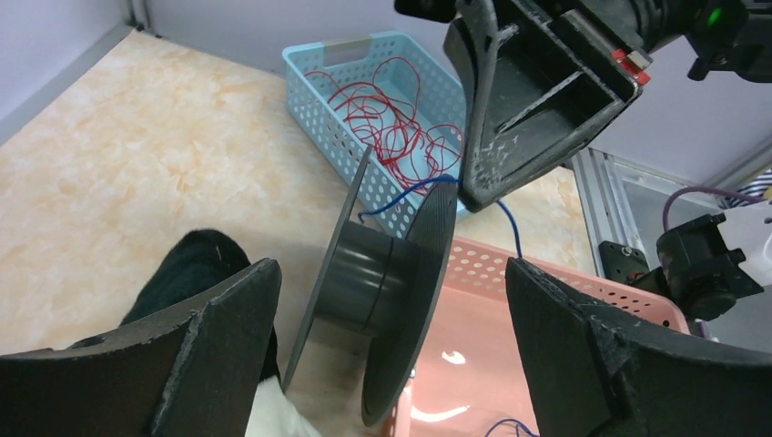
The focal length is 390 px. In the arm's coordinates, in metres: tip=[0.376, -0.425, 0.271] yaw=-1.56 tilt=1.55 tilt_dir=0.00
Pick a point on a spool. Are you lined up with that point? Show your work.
Spool: at (391, 282)
Spot straight below the gripper: (326, 418)
Gap right in the picture ~ 0.026 m
Gap up in the picture ~ 0.062 m
Picture right, in the arm's axes = (cos(yaw), sin(yaw)) = (cos(-1.56), sin(-1.56)) = (0.011, -1.000)
Picture up, in the arm's axes = (-sin(yaw), cos(yaw)) = (1.000, 0.011)
Move = gap right * picture right + gap up * picture up = 0.026 * (0.011, -1.000) + 0.062 * (1.000, 0.011) = (0.062, -0.025) m
Goal = tip + move = (0.376, -0.425) + (0.062, -0.025) = (0.438, -0.450) m
Length of the move = sqrt(0.062**2 + (-0.025)**2) = 0.067 m
Lined up (within 0.02 m)? 0.067 >= 0.02, so no
